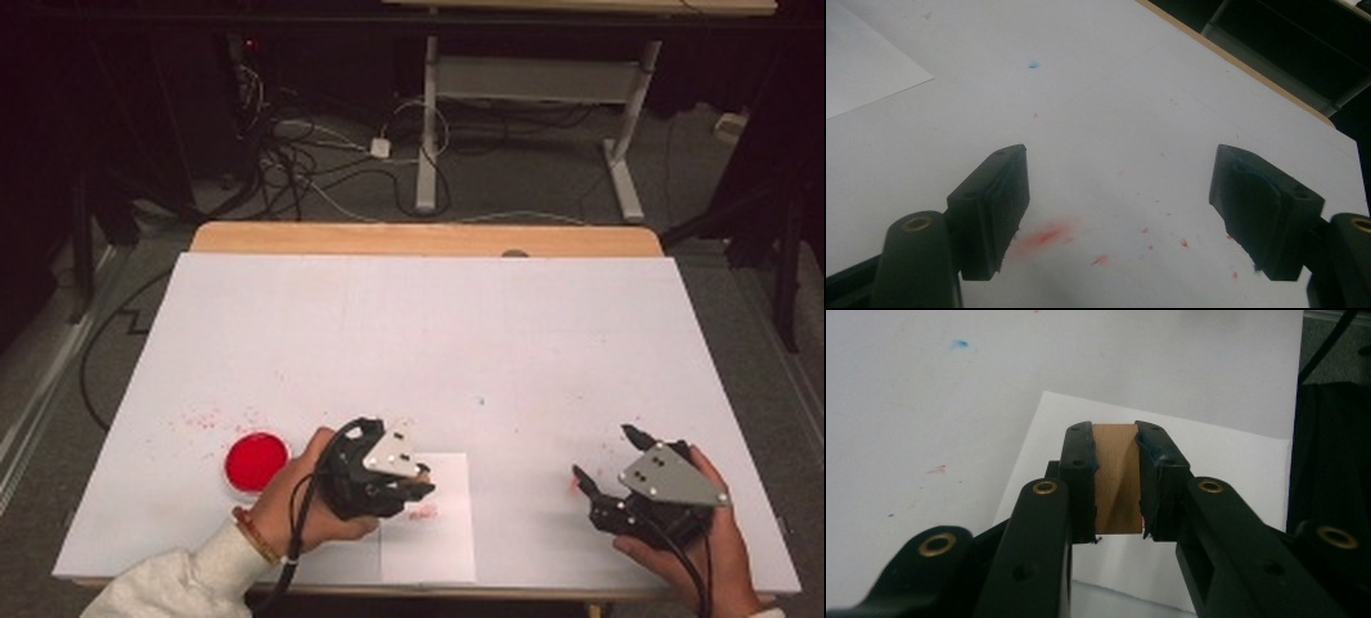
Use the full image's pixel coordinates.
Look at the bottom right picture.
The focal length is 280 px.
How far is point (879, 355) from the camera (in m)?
0.20
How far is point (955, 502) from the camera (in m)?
0.16
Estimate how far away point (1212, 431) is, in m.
0.16
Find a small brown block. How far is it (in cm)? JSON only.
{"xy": [1118, 478], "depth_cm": 10.4}
